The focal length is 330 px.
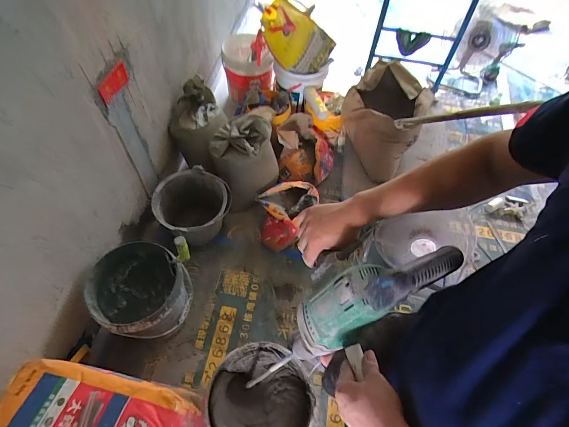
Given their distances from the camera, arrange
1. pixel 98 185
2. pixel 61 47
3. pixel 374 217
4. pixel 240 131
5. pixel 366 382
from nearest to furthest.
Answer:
pixel 366 382, pixel 374 217, pixel 61 47, pixel 98 185, pixel 240 131

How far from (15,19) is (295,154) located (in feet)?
4.03

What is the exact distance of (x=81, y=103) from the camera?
3.071 feet

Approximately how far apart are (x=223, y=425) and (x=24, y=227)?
73.8cm

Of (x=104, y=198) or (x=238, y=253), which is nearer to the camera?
(x=104, y=198)

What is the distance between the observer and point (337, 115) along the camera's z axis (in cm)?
179.4

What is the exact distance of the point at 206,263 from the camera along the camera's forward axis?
1.50m

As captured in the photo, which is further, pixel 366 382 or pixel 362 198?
pixel 362 198

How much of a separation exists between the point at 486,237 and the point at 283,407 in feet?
4.47

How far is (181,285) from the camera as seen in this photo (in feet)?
3.82

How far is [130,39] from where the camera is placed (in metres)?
1.11

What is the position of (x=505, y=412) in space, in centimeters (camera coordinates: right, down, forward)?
(18.3, 16.5, 27.0)

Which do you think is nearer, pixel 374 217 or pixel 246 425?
pixel 374 217

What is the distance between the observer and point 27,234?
2.798 ft

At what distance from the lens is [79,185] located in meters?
0.99

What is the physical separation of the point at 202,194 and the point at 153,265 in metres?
0.41

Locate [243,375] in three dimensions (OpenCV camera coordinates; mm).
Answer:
(-124, 495, 994)

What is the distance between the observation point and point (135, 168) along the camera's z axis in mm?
1347

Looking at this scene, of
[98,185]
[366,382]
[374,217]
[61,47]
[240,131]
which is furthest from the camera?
[240,131]

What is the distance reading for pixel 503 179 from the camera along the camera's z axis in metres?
0.47

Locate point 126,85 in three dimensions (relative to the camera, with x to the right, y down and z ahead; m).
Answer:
(-0.558, -0.455, 1.156)

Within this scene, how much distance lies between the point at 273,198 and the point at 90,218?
76.5 centimetres

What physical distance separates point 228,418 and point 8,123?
0.91m
